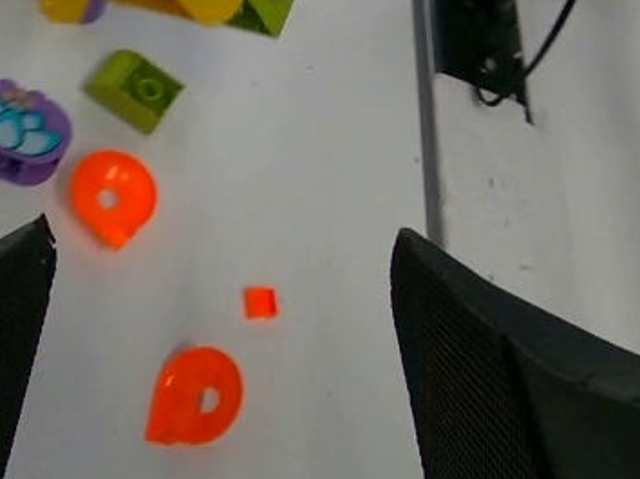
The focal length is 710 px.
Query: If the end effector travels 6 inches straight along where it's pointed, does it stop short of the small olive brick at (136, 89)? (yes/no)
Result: yes
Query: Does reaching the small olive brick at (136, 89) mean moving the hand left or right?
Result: left
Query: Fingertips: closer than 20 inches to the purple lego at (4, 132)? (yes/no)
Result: yes
